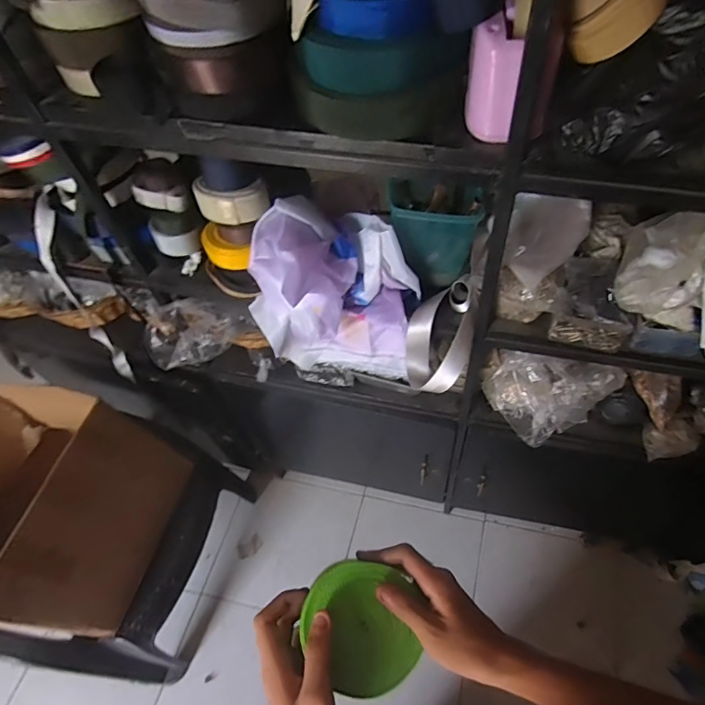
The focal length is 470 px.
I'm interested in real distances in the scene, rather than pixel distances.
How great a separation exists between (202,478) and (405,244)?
0.884m

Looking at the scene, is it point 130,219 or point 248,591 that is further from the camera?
point 248,591

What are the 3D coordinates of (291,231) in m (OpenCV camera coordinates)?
(-0.079, -0.163, 0.679)

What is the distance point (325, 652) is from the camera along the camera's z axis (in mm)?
329

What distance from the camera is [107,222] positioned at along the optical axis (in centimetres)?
74.3

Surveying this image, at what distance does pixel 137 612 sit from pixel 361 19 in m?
1.203

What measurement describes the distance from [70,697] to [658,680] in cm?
162.8

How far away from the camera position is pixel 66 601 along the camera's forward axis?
3.089 feet

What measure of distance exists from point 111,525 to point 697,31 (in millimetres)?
1197

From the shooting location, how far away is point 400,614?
0.351 metres

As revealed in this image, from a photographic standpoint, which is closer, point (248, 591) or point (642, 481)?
point (642, 481)

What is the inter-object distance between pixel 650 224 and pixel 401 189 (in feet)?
1.112

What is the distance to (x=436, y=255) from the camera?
2.298 ft

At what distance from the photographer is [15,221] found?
0.817 m

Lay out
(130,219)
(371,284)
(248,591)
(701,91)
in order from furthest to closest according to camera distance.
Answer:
(248,591) > (130,219) > (371,284) > (701,91)

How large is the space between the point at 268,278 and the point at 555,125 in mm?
429

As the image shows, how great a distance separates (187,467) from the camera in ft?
3.989

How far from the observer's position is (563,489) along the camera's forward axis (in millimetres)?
1322

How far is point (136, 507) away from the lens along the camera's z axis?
1.066m

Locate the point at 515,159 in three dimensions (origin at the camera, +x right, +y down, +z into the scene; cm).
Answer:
(16.8, -19.3, 47.9)

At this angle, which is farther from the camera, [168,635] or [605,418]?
[168,635]

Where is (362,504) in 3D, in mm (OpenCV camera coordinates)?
(39, 496, 1461)

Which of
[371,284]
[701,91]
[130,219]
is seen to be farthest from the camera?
[130,219]
